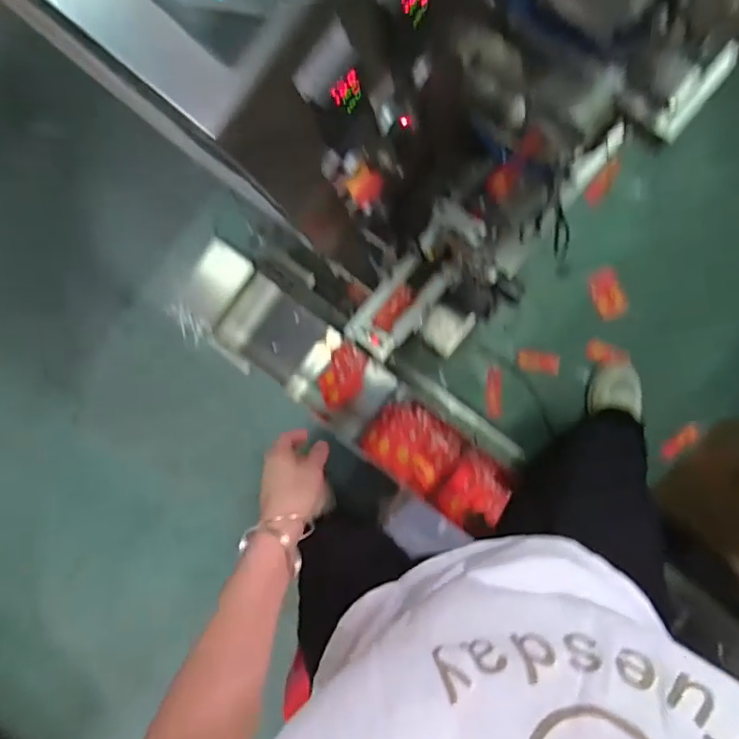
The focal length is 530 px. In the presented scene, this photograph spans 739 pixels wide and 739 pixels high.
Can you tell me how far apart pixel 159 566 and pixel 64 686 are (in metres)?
0.393

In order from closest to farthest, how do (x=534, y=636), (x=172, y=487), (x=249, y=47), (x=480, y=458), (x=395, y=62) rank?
1. (x=534, y=636)
2. (x=249, y=47)
3. (x=395, y=62)
4. (x=480, y=458)
5. (x=172, y=487)

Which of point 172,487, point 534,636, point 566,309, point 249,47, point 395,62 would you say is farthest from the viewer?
point 172,487

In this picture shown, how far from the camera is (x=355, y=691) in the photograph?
0.237 metres

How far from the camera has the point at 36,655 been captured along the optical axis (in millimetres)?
1392

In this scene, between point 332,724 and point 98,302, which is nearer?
point 332,724

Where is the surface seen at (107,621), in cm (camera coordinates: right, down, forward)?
(-68.8, 66.1, 138.7)

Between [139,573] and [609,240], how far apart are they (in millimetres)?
1473

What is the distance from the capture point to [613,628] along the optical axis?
0.932ft

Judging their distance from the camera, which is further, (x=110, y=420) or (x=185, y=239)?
(x=110, y=420)

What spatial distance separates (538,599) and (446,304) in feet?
2.673

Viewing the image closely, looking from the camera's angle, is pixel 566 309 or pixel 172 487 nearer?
pixel 566 309

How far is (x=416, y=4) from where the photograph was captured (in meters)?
0.395

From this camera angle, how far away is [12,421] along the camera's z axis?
1442mm

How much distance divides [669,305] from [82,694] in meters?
1.732

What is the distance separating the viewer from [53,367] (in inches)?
55.77

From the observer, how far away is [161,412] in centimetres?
137.5

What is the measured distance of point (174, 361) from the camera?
133.5cm

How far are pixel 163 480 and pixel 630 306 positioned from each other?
4.132 ft

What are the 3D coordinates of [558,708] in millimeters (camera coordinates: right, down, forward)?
(90, 161, 252)

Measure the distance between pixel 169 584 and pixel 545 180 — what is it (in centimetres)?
130.2

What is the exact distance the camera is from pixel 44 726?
1343mm

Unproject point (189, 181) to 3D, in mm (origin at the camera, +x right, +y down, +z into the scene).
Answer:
(-421, -439, 1238)
